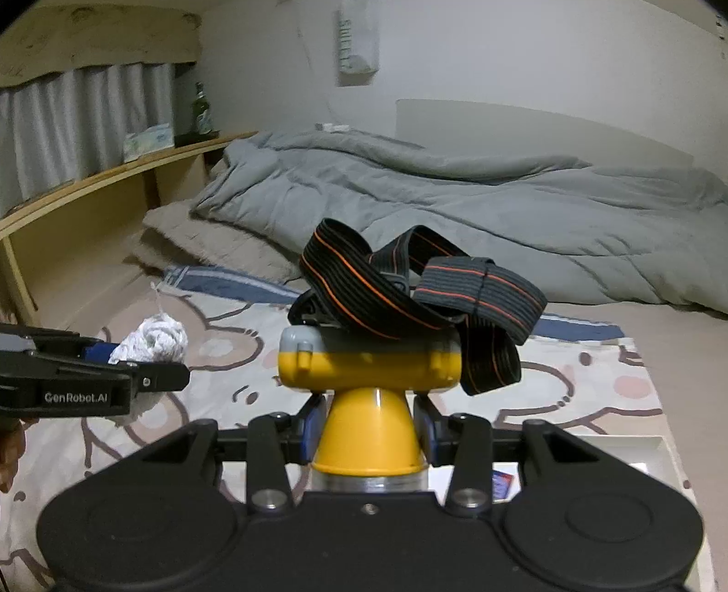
**Question:** Which of the wooden shelf at (x=90, y=190) and the headlamp at (x=368, y=365) is at the front, depth-wise? Reply in plain English.
**Answer:** The closer one is the headlamp.

**Question:** The spot at pixel (x=340, y=83) vs the spot at pixel (x=106, y=225), which is nearer the lens? Reply in plain English.
**Answer:** The spot at pixel (x=106, y=225) is nearer.

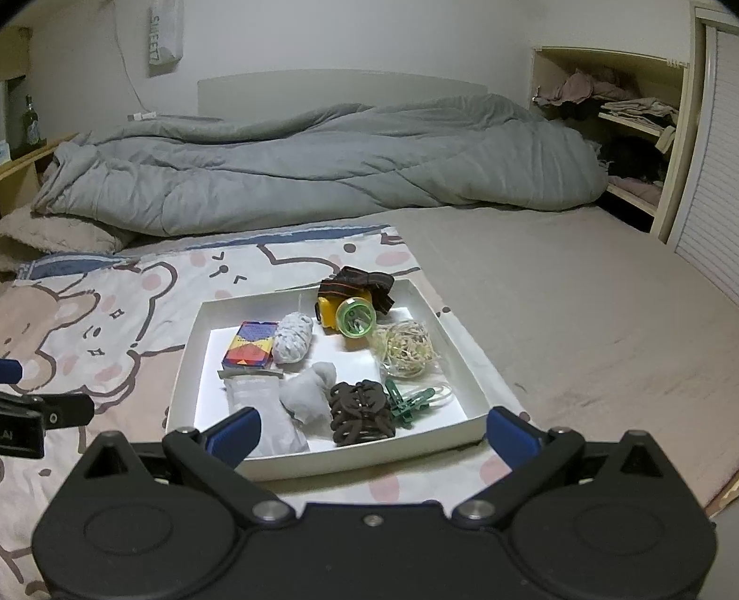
**Question:** Which of the rumpled grey duvet at (x=299, y=171) and the colourful card pack at (x=252, y=351) is at the front, depth-wise? Reply in plain English.
**Answer:** The closer one is the colourful card pack.

**Question:** The white yarn roll at (x=294, y=343) vs the spot at pixel (x=112, y=256), which is nearer the lens? Reply in plain English.
**Answer:** The white yarn roll at (x=294, y=343) is nearer.

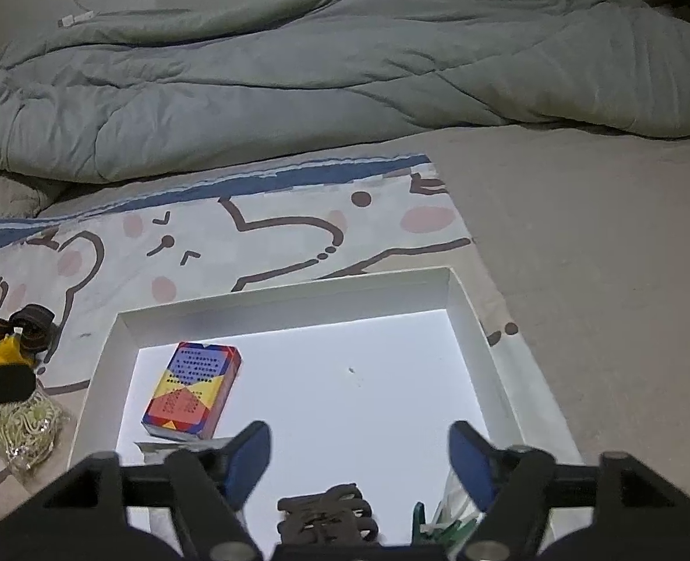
**Question:** Which of the white shallow box at (x=412, y=364) and the black hair clip at (x=328, y=517) is at the front, depth-wise? Reply in plain English.
**Answer:** The closer one is the black hair clip.

**Question:** The yellow headlamp at (x=5, y=352) vs the spot at pixel (x=542, y=427), which is nearer the lens? Reply in plain English.
**Answer:** The spot at pixel (x=542, y=427) is nearer.

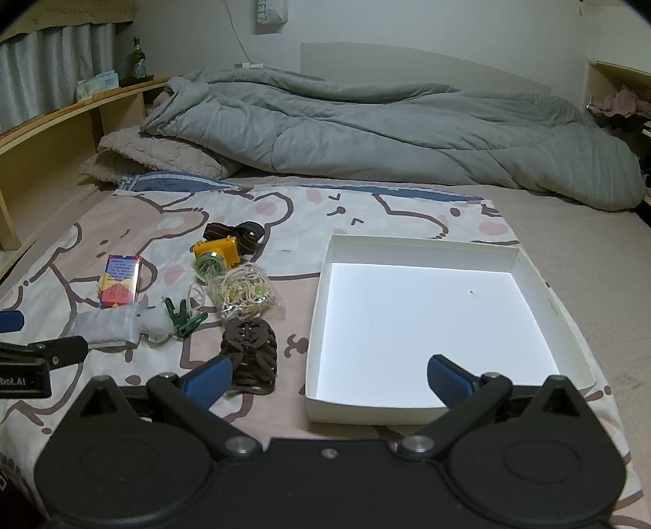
**Question:** Which of the green clip at (x=183, y=318) and the yellow headlamp at (x=219, y=248) is at the front, depth-wise? Reply in plain English.
**Answer:** The closer one is the green clip.

**Question:** The spot at pixel (x=397, y=99) vs the colourful card box at (x=119, y=281), which is nearer the lens? Reply in plain English.
**Answer:** The colourful card box at (x=119, y=281) is nearer.

